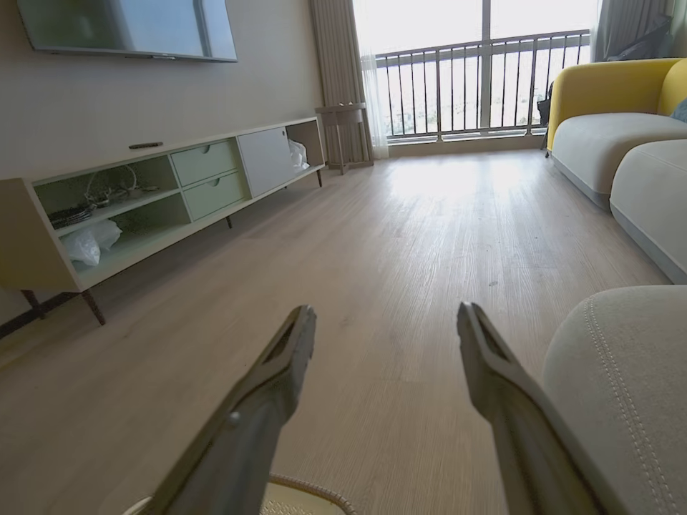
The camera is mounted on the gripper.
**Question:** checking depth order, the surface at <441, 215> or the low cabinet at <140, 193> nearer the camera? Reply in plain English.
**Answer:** The closer one is the low cabinet at <140, 193>.

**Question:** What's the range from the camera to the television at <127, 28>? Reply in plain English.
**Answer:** It's 5.3 ft away.

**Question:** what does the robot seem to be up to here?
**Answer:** moving through a living room, gripper empty

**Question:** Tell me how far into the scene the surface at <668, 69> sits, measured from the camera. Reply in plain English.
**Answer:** About 6.1 ft from the camera.

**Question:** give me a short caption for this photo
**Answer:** a gripper's view across a bright living room floor toward a large window.

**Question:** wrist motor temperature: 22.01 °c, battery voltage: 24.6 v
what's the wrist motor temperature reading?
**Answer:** the wrist motor is at 22.01 °c.

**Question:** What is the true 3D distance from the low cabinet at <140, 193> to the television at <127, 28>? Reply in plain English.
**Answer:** 2.5 ft or so.

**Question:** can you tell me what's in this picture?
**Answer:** an open two-fingered gripper is held over a wood-look floor in a living room, with a low cabinet and a wall-mounted tv on the left, seating on the right and a big bright window with a railing at the back.

